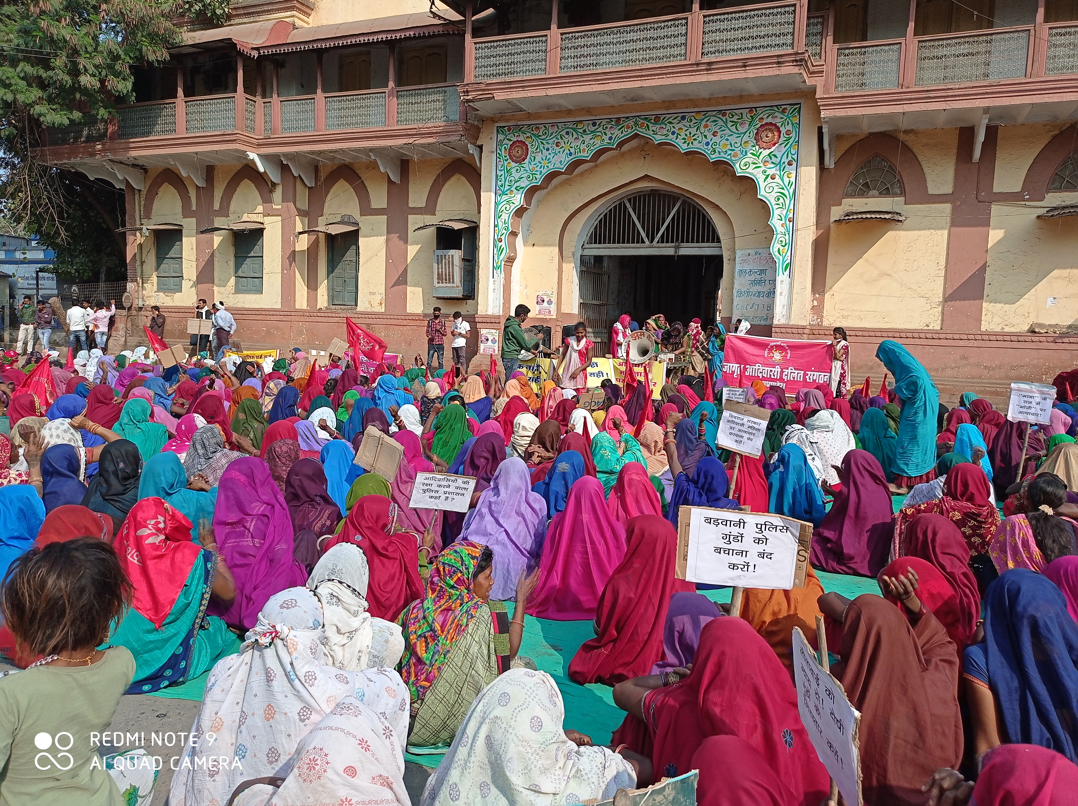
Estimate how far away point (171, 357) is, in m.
10.29
